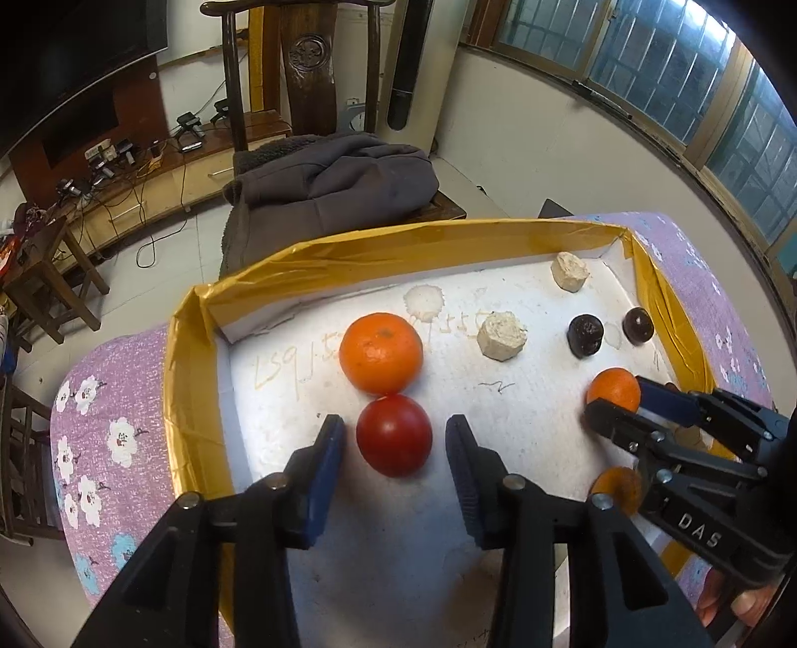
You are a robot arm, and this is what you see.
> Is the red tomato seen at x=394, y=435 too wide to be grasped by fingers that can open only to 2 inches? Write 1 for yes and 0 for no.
0
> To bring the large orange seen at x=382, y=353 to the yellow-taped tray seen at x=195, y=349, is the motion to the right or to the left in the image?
left
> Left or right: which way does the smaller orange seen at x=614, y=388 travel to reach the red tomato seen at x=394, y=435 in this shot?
left
